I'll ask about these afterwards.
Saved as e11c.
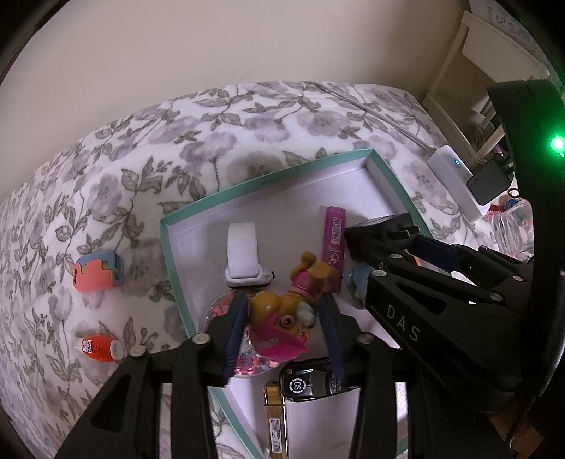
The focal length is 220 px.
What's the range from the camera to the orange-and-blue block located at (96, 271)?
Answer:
16.1 cm
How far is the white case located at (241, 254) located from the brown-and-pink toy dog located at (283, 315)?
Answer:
5.2 cm
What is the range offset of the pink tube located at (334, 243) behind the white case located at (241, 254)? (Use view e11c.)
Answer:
4.9 cm
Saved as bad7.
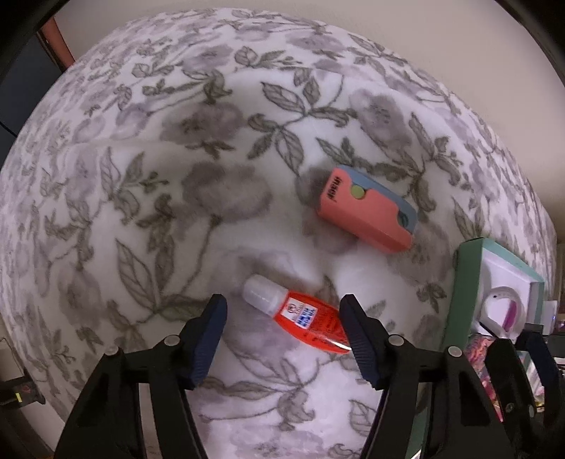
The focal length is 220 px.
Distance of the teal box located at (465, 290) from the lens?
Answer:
12.7 cm
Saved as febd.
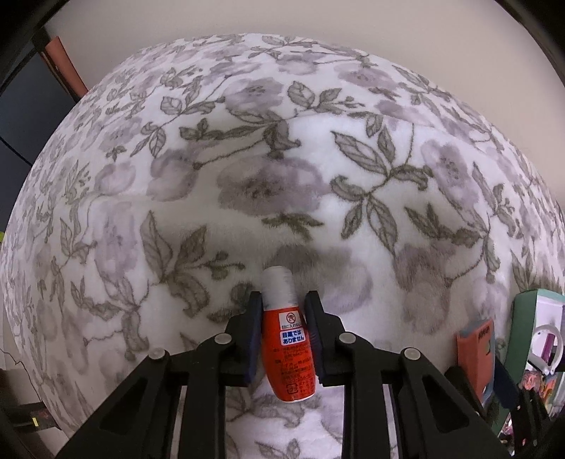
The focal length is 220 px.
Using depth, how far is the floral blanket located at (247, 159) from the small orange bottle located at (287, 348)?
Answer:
13.3 cm
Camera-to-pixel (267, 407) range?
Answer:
10.7 cm
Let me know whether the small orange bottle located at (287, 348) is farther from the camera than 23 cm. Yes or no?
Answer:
No
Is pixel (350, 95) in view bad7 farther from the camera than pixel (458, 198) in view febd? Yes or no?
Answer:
Yes
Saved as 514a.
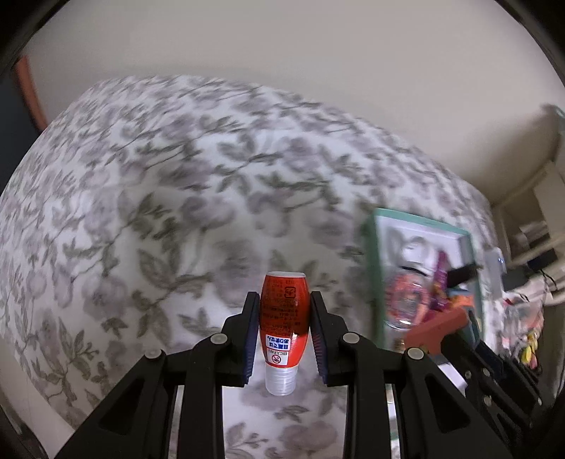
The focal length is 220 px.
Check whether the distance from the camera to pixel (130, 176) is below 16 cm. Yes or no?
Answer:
No
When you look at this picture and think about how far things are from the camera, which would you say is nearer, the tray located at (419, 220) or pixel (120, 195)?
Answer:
Pixel (120, 195)
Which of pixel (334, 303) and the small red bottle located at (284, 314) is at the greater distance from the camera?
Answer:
Pixel (334, 303)
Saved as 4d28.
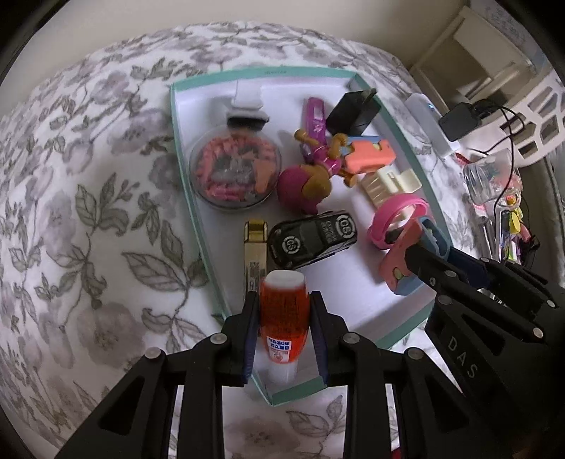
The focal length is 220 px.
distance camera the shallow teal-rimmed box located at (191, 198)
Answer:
14.5 cm
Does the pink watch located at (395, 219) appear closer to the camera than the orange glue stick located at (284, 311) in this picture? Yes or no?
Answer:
No
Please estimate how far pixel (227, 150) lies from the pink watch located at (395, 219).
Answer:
15.3 cm
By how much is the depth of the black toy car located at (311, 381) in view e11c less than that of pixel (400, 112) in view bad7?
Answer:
4.3 cm
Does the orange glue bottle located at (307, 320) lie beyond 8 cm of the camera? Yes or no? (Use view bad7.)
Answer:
Yes
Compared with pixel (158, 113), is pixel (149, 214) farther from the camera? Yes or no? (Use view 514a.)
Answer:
No
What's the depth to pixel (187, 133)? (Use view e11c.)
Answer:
24.6 cm
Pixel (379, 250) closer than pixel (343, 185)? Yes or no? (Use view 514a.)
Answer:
Yes
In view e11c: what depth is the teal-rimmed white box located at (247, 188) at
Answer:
19.2 cm
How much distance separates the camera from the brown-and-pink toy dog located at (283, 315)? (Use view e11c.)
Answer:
10.4 cm
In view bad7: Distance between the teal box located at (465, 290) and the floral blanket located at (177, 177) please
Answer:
24.7 cm
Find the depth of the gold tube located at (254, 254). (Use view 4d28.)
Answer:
14.5 cm
